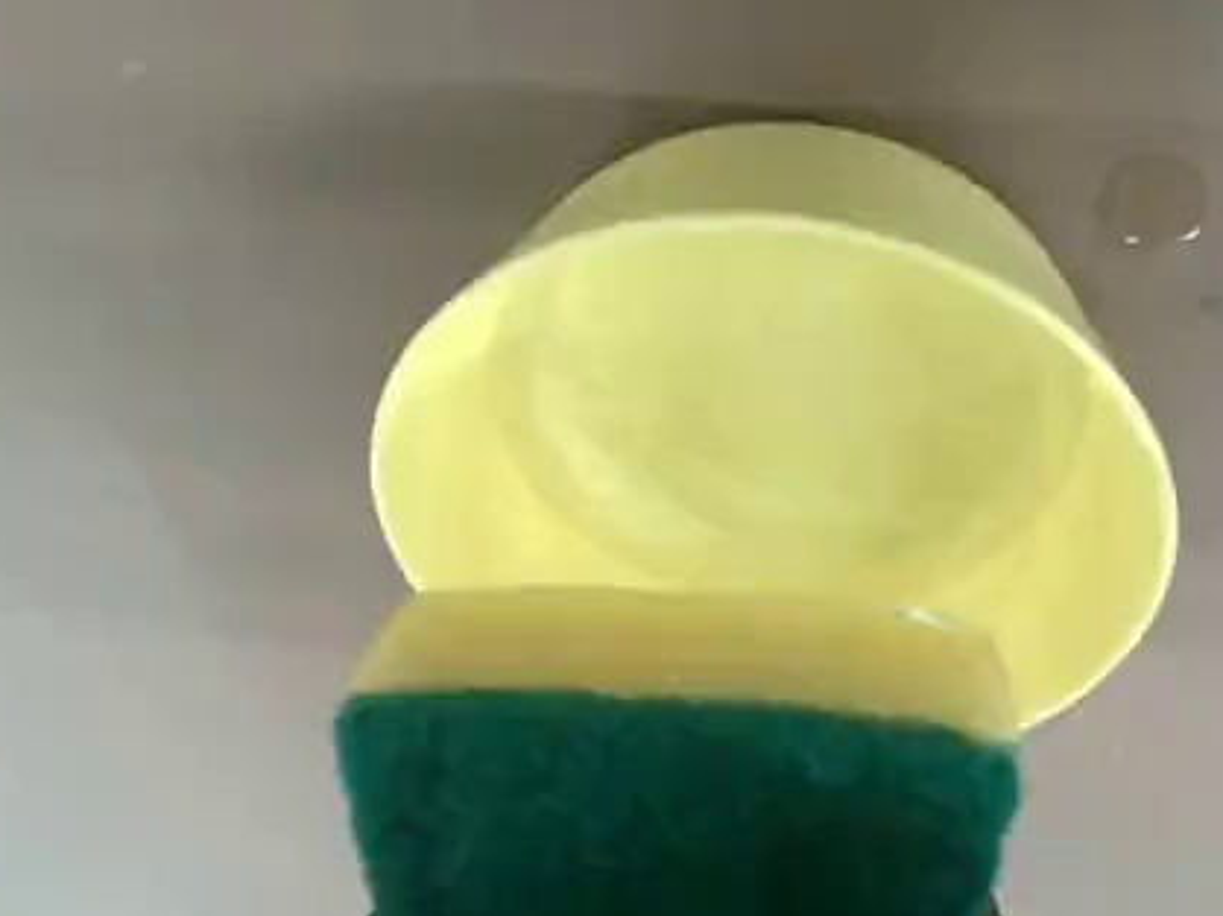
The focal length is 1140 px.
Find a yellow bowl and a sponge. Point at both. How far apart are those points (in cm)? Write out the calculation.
Yellow bowl: pixel (776, 361), depth ~ 18.6 cm
Sponge: pixel (674, 835), depth ~ 10.7 cm
Gap in the image plane ~ 6.0 cm
Depth gap = 18.6 - 10.7 = 7.9 cm
Straight-line distance = sqrt(gap in the image plane**2 + depth gap**2) = sqrt(6.0**2 + 7.9**2) = 9.9 cm
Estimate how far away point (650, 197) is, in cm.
13.7
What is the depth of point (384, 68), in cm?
16.5
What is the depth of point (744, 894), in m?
0.110
